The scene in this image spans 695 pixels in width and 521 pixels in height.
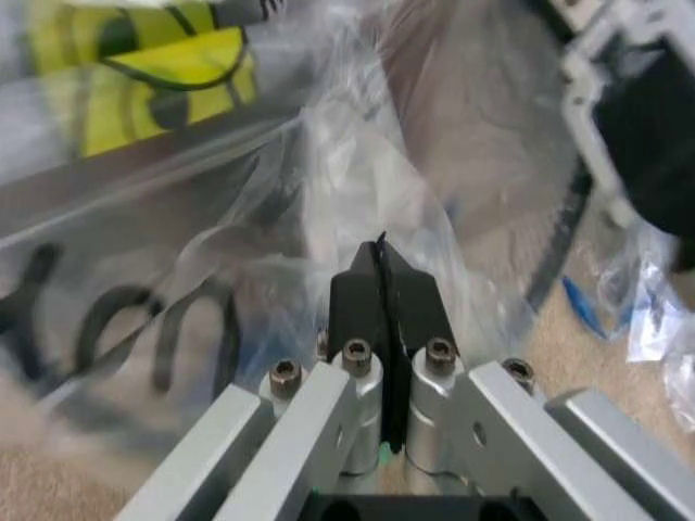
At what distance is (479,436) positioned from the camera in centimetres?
7.5

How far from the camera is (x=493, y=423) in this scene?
0.069 metres

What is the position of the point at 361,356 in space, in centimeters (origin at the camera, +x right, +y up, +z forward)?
(0.4, -1.8, 8.9)

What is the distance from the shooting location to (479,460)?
2.92 inches

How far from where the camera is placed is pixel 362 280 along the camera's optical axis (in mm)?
114

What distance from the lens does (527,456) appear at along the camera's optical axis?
0.062m

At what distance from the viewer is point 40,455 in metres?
0.330

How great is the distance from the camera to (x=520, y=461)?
63mm

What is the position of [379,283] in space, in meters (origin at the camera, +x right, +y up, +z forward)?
(0.011, -0.005, 0.115)

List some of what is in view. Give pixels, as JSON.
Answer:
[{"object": "garbage bag", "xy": [217, 217]}]

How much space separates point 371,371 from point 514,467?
35mm

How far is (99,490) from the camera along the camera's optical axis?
13.37 inches
